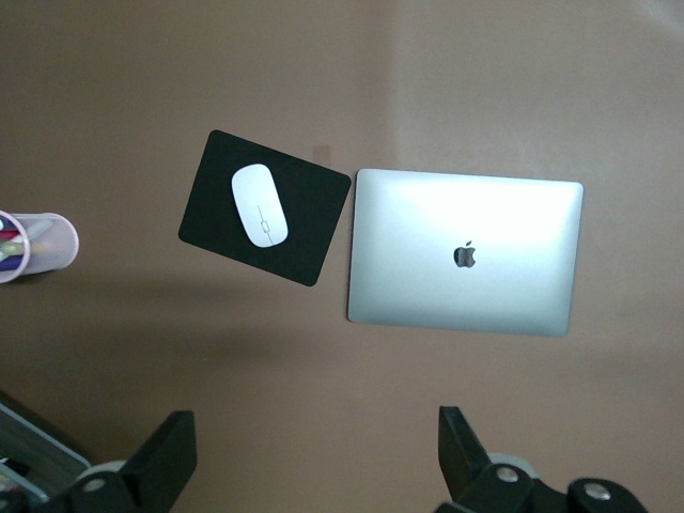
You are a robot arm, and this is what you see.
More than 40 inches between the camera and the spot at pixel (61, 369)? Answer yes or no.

No

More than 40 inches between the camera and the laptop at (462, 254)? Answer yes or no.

No

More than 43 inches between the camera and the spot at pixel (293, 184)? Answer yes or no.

No

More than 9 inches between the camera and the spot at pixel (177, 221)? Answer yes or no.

Yes

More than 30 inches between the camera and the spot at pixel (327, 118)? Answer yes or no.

No

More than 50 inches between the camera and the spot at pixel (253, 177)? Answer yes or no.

No

